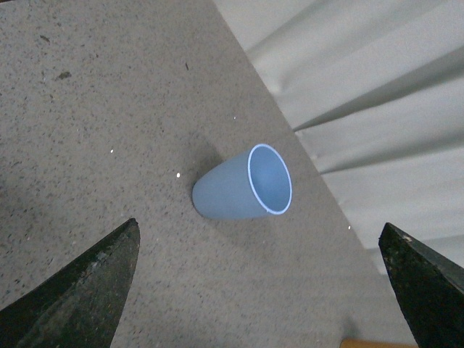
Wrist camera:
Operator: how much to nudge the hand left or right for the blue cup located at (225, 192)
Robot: Left 1.6 centimetres
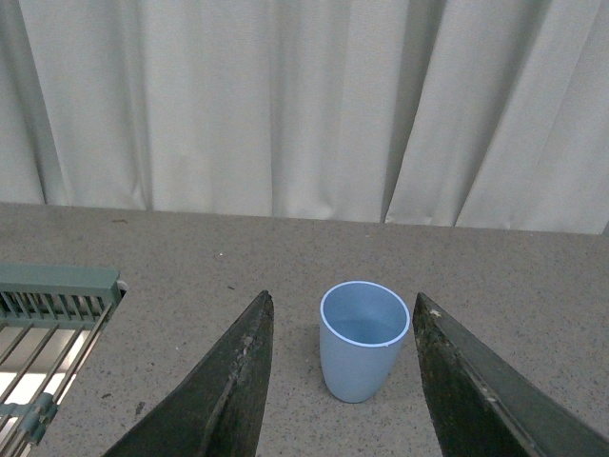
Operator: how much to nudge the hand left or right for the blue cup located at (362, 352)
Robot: Right 3.7 centimetres
